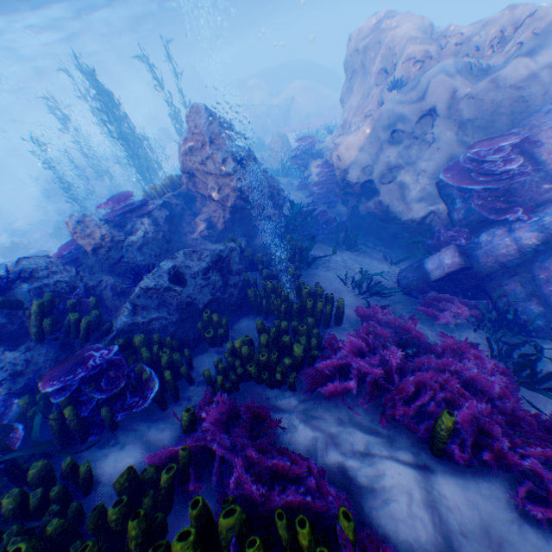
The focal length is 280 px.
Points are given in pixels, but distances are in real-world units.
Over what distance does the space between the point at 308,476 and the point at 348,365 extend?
68.7 inches

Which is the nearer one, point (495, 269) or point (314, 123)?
point (495, 269)

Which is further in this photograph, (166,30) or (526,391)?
(166,30)

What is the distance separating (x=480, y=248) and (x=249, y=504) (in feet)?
21.1

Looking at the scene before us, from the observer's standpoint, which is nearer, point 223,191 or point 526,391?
point 526,391

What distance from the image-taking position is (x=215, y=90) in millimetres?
42438

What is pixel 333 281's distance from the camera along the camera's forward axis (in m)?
7.37

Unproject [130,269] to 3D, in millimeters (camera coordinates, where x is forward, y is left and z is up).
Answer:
(6816, 3589, 160)

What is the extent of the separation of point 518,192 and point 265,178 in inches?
245

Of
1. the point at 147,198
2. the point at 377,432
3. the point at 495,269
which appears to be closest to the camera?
the point at 377,432

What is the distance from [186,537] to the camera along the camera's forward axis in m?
2.06

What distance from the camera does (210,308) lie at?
5574 millimetres

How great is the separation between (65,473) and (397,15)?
1662 centimetres

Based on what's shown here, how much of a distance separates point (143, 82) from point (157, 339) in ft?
239

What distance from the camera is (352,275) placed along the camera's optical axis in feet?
25.7

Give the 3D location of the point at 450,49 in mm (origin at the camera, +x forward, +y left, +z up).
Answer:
(9180, -5809, 7530)

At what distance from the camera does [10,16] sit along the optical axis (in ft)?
57.2

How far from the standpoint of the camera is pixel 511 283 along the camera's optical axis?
5.69m

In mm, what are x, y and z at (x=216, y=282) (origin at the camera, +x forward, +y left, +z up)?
(5699, 1220, -134)

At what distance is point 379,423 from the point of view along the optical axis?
3371 mm

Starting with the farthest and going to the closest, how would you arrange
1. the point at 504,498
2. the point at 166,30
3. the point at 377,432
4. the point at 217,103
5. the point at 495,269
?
the point at 217,103 > the point at 166,30 > the point at 495,269 > the point at 377,432 > the point at 504,498

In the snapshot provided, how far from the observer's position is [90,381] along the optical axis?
3.79m

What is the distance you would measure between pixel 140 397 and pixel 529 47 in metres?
11.1
